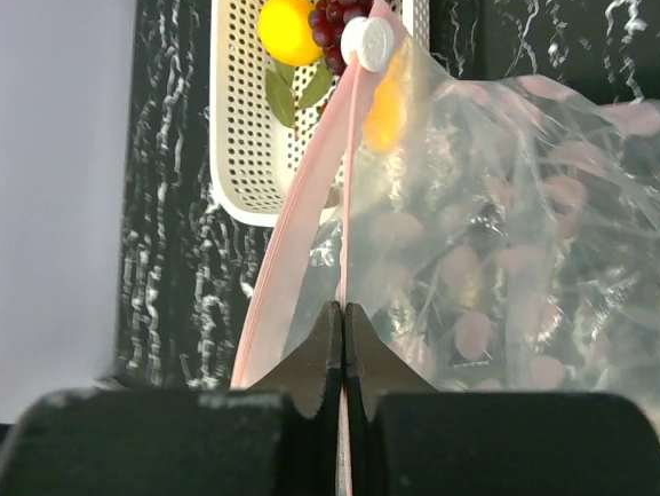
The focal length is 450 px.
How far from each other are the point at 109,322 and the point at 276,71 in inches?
21.67

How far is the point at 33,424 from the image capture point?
3.4 centimetres

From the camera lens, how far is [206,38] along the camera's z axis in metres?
0.641

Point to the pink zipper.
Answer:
(304, 215)

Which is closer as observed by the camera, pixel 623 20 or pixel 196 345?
pixel 623 20

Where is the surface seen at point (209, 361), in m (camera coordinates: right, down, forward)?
(-0.164, 0.155, 0.617)

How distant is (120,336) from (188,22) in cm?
50.8

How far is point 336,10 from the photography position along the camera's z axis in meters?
0.418

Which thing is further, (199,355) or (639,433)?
(199,355)

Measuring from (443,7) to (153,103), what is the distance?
0.483 metres

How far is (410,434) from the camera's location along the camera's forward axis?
0.106 ft

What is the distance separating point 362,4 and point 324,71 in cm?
9.4

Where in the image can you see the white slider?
[373,41]

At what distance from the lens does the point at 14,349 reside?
70.8cm

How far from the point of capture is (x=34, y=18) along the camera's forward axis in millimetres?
687

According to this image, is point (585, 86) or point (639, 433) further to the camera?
point (585, 86)

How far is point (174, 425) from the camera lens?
3.3 centimetres

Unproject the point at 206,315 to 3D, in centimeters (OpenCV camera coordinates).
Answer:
(-17.0, 9.3, 62.3)

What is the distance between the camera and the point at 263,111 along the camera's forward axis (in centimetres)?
52.9
